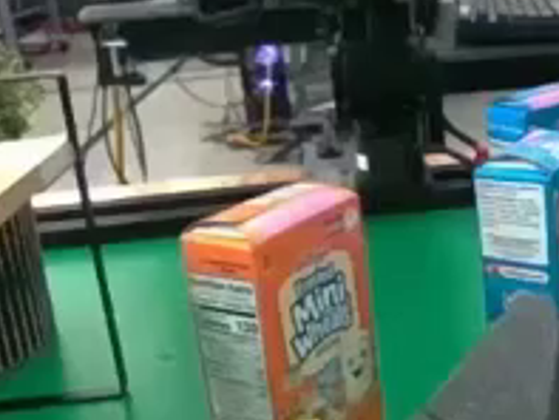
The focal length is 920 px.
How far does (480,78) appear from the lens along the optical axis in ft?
3.735

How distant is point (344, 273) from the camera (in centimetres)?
41.9

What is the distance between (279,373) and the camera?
1.293ft

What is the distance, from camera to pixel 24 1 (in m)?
4.871

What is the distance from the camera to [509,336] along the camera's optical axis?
0.295ft

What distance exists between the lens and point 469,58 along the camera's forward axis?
1.129 m

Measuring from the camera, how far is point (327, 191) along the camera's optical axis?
422 mm

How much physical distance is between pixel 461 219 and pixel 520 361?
64.1 cm

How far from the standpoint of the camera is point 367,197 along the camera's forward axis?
76.0 cm

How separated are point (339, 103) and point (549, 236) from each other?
0.343 metres

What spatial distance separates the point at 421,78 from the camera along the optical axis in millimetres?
718

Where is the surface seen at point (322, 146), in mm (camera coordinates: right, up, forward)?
(43, 60, 870)

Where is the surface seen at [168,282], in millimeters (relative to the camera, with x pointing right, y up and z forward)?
(-73, -50, 682)

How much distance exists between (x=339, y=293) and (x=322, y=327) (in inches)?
0.68

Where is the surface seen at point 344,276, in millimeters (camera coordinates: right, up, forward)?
(31, -30, 419)
